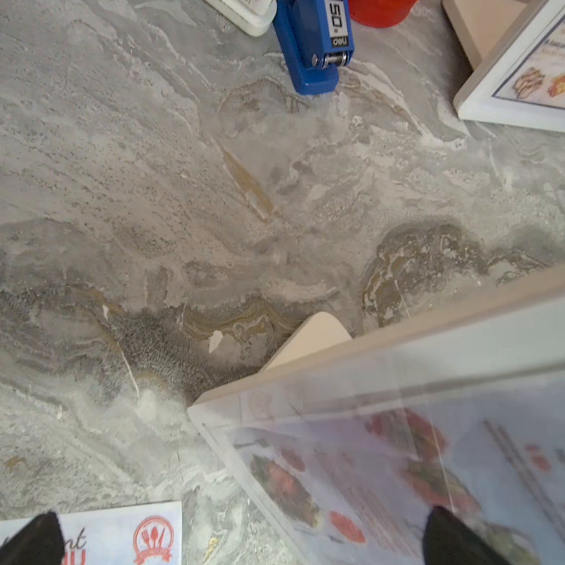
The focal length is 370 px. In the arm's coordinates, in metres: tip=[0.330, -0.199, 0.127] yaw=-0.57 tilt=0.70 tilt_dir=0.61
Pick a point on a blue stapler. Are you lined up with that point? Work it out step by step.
Blue stapler: at (311, 22)
Spot straight below the gripper: (179, 450)
Offset right in the picture ≈ 0.069 m
Offset up in the picture ≈ 0.232 m
Picture right, in the arm's axes = (cos(yaw), sin(yaw)) = (cos(-0.57), sin(-0.57)) = (0.842, -0.540)
Picture up, in the arm's axes = (-sin(yaw), cos(yaw)) = (0.540, 0.842)
Move = offset right × picture right + offset up × picture up = 0.069 × (0.842, -0.540) + 0.232 × (0.540, 0.842) = (0.183, 0.158) m
Target = tip + move = (0.330, -0.199) + (0.183, 0.158) = (0.513, -0.041) m
Length of the move = √(0.183² + 0.158²) = 0.242 m
Lined up (within 0.02 m)? 0.242 ≥ 0.02, so no
